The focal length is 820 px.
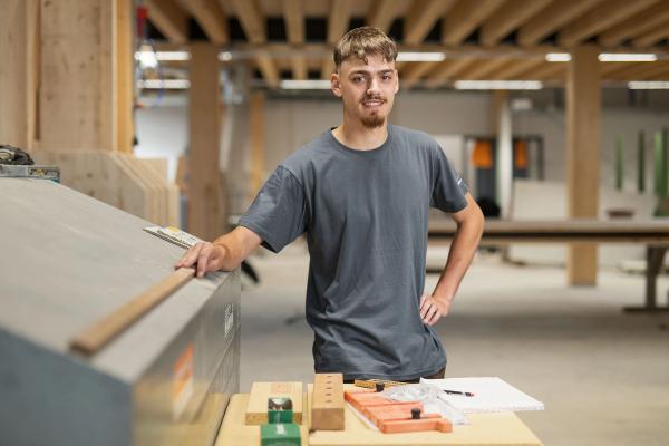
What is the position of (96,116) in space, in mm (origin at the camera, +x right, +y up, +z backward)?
(-1179, 527, -4066)

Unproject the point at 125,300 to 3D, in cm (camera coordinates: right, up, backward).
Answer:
(-32, -12, -124)

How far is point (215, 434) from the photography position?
5.47 feet

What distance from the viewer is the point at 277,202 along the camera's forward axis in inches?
86.4

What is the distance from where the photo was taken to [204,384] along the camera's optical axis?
1469 mm

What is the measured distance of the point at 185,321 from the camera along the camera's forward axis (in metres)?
1.25

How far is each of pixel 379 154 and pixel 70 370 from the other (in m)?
1.41

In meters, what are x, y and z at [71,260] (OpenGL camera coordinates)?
(-0.43, -0.06, -1.33)

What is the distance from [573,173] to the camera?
10141 millimetres

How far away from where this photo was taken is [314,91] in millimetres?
18500

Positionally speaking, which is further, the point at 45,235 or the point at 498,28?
the point at 498,28

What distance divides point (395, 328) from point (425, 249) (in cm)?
24

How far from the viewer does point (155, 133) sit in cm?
1875

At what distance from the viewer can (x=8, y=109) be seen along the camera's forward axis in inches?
139

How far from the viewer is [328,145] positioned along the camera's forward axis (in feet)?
7.30

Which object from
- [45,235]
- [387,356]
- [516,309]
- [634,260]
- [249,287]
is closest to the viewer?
[45,235]

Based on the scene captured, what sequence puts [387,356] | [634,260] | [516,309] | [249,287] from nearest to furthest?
[387,356], [516,309], [249,287], [634,260]

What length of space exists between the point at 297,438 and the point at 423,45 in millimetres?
8959

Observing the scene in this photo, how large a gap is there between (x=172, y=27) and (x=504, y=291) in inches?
195

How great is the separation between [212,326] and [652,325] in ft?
22.1

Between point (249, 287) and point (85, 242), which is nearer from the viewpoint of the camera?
point (85, 242)

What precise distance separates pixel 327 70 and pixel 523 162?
6.06 m
